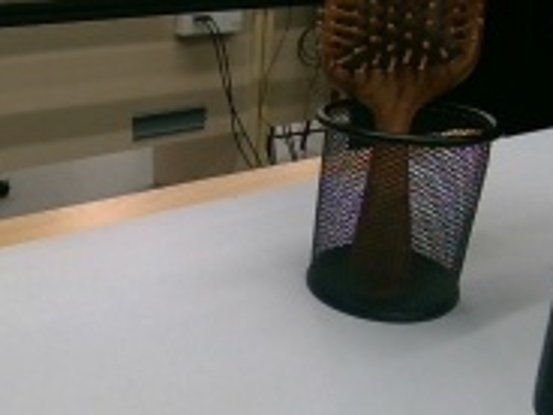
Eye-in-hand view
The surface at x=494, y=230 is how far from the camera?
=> approx. 18.7 inches
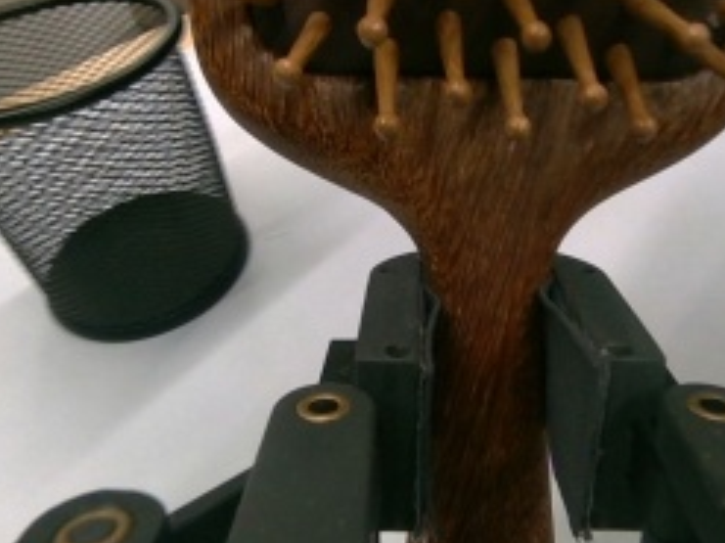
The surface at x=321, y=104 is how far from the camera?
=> approx. 3.3 inches
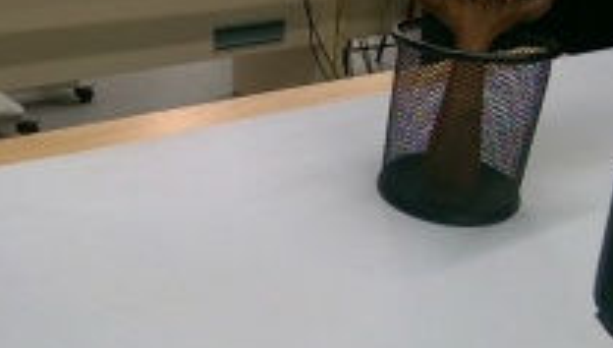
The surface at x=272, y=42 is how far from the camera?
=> approx. 67.7 inches
